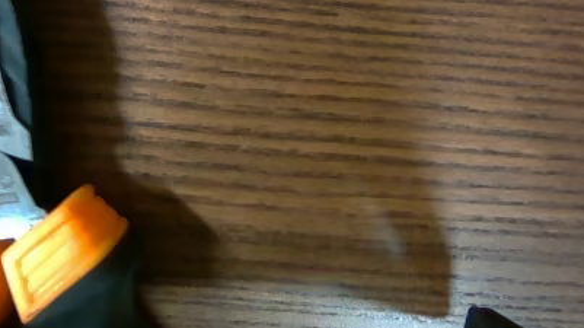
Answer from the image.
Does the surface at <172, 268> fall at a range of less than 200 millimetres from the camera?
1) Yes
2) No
1
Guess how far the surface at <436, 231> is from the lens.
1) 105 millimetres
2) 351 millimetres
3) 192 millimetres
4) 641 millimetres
1
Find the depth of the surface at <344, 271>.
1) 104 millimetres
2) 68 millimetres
1
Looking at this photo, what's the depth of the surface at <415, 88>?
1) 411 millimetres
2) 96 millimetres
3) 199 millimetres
2
